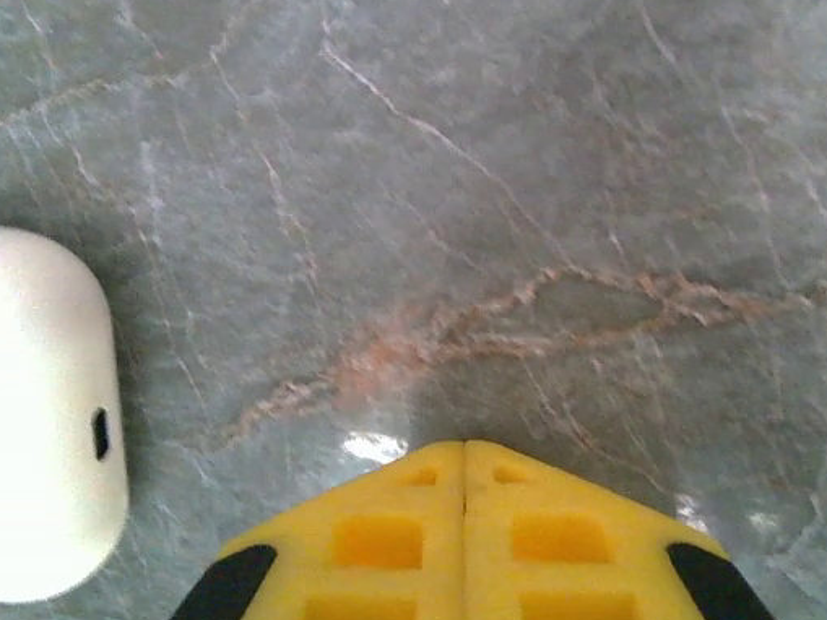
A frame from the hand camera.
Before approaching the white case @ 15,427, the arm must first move 0.063 m to the left and 0.010 m up.
